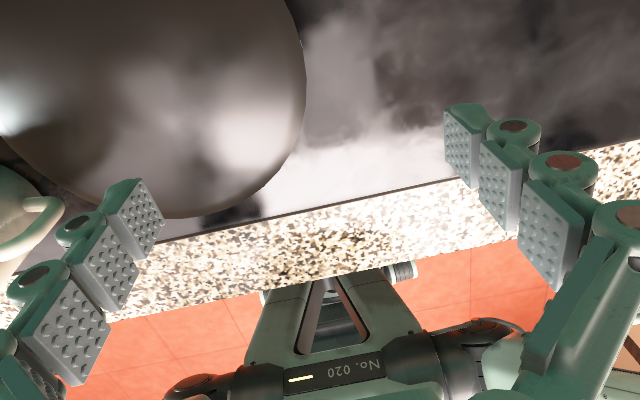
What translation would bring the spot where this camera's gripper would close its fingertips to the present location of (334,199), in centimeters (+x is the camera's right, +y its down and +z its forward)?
(2.2, 1.2, 17.7)

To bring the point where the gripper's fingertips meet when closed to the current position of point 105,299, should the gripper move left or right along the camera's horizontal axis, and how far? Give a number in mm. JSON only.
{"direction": "left", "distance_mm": 56}

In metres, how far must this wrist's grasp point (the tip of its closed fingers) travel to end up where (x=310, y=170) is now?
0.160

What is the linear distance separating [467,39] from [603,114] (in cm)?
13.6

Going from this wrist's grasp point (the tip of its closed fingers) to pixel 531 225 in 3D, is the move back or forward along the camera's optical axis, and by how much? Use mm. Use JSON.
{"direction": "back", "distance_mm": 55}

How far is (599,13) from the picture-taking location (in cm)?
25.7

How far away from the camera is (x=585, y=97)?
29.0 cm

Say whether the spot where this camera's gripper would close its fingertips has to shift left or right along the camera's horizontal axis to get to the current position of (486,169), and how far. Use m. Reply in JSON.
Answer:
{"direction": "right", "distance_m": 0.059}

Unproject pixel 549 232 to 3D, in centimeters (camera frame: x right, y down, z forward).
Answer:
(5.3, 0.7, 8.7)

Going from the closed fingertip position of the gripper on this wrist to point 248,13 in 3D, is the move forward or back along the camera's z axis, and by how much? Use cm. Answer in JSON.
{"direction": "forward", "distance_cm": 8.0}

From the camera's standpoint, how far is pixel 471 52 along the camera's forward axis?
26.5cm

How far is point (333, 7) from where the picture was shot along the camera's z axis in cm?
24.3

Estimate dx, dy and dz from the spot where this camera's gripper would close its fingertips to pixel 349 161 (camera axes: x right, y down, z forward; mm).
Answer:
(33, -19, 158)

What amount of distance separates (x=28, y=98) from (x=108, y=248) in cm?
19.5

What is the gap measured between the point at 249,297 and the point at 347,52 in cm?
161.8

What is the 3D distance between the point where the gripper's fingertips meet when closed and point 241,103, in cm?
12.9

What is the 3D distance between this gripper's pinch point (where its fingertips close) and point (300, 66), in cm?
12.8

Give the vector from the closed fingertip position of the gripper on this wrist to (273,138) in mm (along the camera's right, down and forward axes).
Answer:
(-24, -32, 126)

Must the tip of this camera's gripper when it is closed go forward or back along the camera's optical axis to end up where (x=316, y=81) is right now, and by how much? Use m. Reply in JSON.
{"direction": "forward", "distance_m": 0.120}

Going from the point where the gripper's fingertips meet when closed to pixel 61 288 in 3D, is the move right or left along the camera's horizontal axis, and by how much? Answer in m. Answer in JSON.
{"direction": "left", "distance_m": 0.057}
